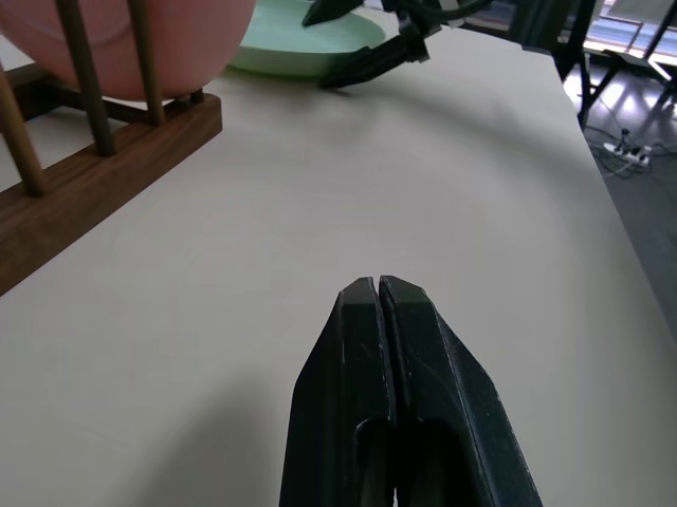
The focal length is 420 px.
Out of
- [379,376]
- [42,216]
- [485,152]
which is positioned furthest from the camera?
[485,152]

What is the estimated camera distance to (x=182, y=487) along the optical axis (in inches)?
4.32

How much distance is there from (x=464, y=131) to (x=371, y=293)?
0.860 ft

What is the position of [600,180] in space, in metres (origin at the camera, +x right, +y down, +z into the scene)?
(0.179, -0.052, 0.283)

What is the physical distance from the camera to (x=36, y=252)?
16.1 cm

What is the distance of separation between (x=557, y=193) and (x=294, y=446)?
256mm

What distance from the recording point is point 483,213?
0.232 meters

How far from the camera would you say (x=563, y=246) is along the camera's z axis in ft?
0.722

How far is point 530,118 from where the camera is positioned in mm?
350

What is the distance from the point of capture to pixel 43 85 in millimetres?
246

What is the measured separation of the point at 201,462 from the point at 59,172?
0.459 feet

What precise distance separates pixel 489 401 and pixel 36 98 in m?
0.297

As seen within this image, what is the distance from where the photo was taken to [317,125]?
28.6 cm

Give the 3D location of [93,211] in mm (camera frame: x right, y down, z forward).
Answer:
(-108, -19, 182)

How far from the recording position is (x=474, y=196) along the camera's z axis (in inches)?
9.58

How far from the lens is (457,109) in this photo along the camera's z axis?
34.3cm

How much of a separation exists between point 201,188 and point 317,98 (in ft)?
0.476

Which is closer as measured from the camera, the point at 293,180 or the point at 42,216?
the point at 42,216

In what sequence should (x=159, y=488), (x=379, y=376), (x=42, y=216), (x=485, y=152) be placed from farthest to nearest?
1. (x=485, y=152)
2. (x=42, y=216)
3. (x=159, y=488)
4. (x=379, y=376)

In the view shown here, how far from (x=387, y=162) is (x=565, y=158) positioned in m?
0.140

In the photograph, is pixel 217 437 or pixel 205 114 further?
pixel 205 114

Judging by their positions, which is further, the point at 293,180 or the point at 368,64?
the point at 368,64

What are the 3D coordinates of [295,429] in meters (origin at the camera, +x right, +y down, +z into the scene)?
(-0.006, 0.026, 0.062)
